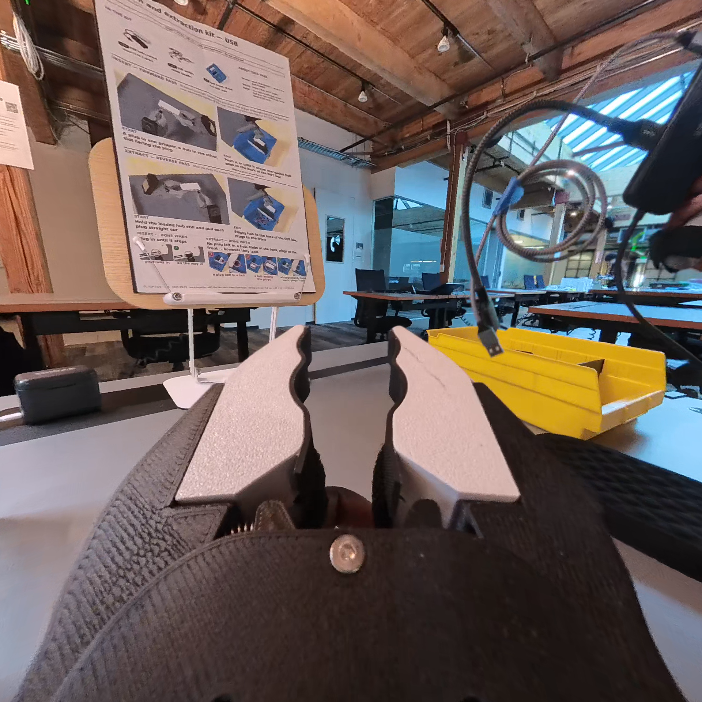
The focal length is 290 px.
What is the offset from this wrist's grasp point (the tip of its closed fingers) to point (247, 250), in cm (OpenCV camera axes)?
(-17.3, -15.9, 35.0)

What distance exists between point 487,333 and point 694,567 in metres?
0.210

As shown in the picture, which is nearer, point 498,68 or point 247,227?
point 247,227

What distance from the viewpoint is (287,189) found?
1.785 feet

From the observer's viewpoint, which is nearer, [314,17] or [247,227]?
[247,227]

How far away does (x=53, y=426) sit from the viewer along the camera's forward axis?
0.370m

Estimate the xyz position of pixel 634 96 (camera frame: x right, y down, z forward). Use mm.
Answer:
(3589, -3214, 3723)

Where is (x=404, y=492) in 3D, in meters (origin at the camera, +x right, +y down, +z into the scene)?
(0.014, 0.036, 0.075)

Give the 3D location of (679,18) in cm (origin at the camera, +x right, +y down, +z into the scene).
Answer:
(299.7, -302.7, 268.4)

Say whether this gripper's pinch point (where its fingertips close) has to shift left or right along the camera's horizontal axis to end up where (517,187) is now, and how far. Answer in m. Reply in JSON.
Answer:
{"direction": "right", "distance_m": 0.177}

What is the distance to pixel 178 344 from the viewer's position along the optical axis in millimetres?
1567

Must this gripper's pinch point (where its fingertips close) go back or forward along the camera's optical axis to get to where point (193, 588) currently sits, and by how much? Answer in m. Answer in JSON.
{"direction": "back", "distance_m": 0.098}

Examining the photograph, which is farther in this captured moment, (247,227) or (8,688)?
(247,227)

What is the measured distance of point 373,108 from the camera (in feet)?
14.917

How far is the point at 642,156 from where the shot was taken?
486.2cm

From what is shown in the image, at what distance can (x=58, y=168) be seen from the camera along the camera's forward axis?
491.5cm

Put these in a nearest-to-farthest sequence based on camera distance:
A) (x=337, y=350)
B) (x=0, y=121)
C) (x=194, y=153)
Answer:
(x=194, y=153)
(x=337, y=350)
(x=0, y=121)

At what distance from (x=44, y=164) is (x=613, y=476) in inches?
300.68

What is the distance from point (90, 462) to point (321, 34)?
4.029m

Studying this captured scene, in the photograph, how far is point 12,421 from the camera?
37.8 cm

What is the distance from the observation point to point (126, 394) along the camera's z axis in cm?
47.8

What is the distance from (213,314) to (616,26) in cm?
478.1

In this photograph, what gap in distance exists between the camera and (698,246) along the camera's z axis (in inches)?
9.02

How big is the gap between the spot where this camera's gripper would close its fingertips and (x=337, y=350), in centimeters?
67.9

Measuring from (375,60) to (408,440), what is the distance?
4.440 metres

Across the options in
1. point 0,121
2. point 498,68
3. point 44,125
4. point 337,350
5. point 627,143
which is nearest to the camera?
point 627,143

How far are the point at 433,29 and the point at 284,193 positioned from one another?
4.125m
